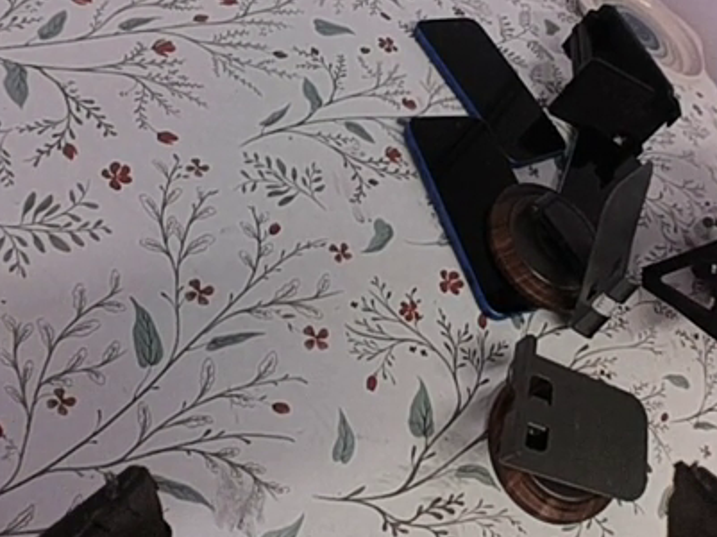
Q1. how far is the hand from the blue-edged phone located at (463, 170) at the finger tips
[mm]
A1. Estimated at 315mm.

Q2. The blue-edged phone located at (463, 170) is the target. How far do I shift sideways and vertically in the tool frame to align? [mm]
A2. Shift 32mm to the right and 68mm down.

